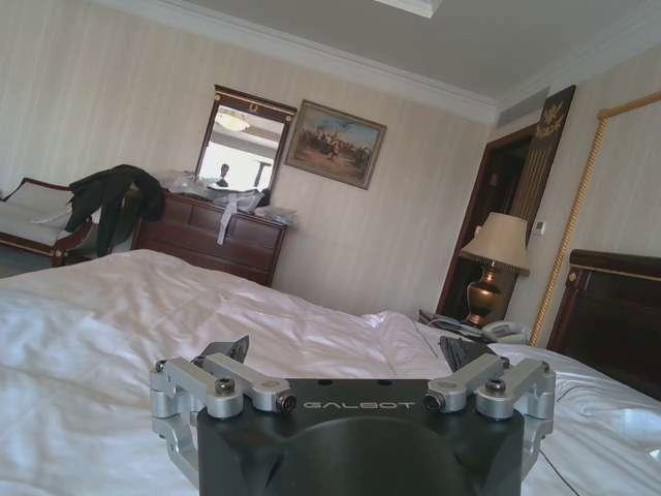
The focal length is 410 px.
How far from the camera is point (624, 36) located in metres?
2.270

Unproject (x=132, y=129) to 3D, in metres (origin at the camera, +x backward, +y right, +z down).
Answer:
(-3.665, -1.759, -1.104)

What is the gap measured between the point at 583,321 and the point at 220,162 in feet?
9.905

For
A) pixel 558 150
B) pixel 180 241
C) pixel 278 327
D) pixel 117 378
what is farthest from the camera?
pixel 180 241

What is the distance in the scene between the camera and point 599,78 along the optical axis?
2398mm

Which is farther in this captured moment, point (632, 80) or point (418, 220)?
point (418, 220)

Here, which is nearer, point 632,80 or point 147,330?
point 147,330

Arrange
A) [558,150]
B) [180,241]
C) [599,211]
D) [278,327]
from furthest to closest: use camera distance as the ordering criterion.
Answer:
[180,241] > [558,150] > [599,211] > [278,327]

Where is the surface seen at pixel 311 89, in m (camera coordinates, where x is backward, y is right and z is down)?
(-3.718, -0.130, -1.487)

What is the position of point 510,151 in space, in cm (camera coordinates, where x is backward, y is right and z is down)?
(-353.5, 162.8, -87.4)

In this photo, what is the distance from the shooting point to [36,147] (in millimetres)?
3627

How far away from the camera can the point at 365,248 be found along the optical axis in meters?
3.860

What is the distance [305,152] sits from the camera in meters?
3.745

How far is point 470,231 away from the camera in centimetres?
377.9

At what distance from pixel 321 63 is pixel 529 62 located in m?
1.741

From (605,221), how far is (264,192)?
257.8cm

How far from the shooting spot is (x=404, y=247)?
3877mm

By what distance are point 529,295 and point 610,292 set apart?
2.297ft

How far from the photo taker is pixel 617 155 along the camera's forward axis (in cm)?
208.2

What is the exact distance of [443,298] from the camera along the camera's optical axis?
3.843m

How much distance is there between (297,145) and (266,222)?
2.936 ft

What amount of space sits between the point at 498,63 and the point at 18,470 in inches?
140.82

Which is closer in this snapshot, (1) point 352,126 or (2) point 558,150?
(2) point 558,150
